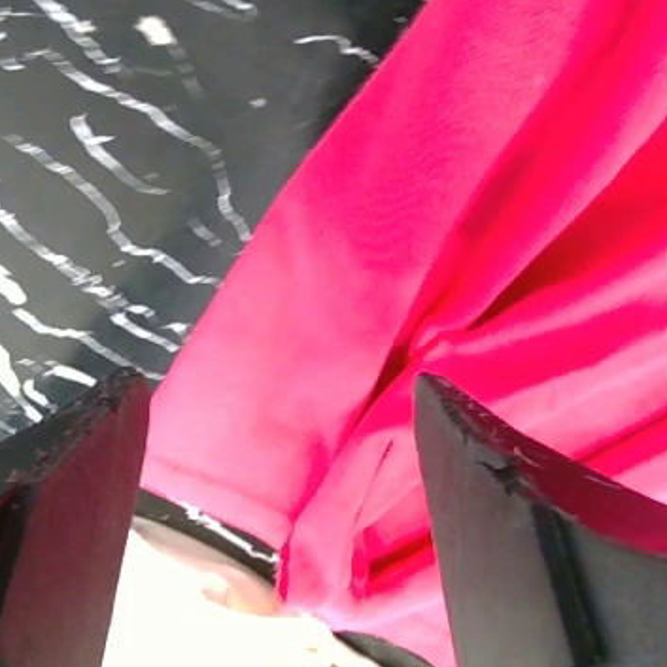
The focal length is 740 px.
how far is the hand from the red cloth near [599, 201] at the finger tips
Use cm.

7.0

